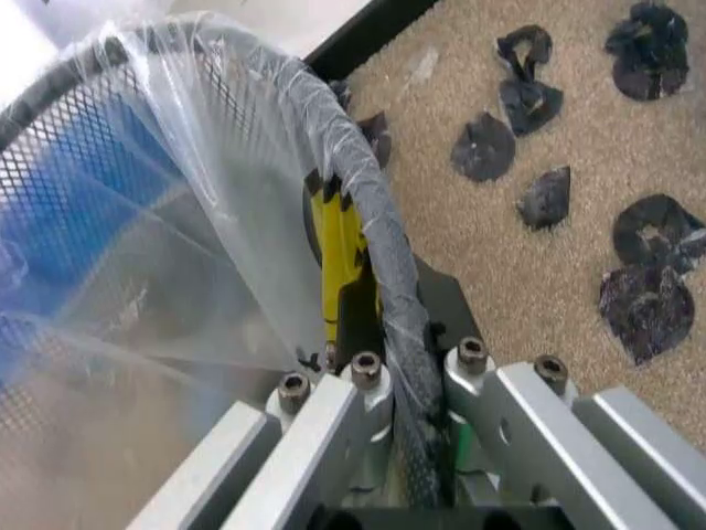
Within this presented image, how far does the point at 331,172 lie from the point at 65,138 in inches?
5.73

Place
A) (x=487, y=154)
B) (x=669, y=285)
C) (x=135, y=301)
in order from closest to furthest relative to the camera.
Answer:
1. (x=135, y=301)
2. (x=669, y=285)
3. (x=487, y=154)

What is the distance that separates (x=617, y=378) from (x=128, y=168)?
358mm

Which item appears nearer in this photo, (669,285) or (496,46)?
(669,285)

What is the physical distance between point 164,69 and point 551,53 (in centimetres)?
39.1

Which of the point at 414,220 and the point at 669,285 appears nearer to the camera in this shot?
the point at 669,285

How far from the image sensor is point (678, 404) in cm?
26.7

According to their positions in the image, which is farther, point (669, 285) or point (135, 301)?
point (669, 285)

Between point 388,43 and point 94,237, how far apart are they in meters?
0.386

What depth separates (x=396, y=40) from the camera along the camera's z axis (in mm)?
459

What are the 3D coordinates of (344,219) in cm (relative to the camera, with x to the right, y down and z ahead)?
(-0.2, -1.3, 12.4)

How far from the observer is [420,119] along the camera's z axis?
413mm

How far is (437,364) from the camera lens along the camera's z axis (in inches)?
3.69

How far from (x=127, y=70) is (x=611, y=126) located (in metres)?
0.398

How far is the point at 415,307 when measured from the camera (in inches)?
3.88

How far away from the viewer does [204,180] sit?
17.3 centimetres

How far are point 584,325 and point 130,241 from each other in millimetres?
340

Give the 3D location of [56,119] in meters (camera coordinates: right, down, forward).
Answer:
(-0.141, -0.053, 0.170)

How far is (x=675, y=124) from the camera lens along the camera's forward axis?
1.055 feet

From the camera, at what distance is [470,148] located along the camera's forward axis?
1.254 ft

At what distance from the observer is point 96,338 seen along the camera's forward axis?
0.660 feet

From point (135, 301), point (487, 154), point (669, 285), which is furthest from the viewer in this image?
point (487, 154)

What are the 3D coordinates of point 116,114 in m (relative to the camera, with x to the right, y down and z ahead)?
(-0.115, -0.057, 0.174)
